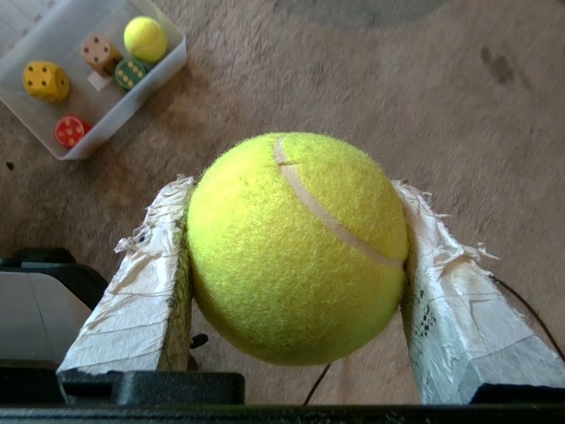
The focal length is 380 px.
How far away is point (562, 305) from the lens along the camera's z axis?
27.22 inches

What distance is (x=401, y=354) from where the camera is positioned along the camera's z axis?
0.674m

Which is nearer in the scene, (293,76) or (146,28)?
(146,28)

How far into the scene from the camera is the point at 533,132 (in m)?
0.693

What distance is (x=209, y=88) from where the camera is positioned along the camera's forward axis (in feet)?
2.108

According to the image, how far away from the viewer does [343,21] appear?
667mm

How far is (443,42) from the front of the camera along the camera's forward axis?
68.2 cm

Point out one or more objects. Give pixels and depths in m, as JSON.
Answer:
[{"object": "box", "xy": [163, 62], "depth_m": 0.563}]

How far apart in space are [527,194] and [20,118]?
85.5 centimetres

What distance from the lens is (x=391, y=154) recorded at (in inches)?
26.32

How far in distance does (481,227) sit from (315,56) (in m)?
0.417

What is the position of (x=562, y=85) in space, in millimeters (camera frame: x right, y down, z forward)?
(497, -225, 700)

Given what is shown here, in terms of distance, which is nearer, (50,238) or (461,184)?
(50,238)

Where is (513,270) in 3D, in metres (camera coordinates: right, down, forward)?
(0.404, 0.102, 0.685)

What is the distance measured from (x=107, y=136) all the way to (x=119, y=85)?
92mm

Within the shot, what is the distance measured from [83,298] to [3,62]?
49.3cm

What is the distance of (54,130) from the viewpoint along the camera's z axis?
61.5 centimetres
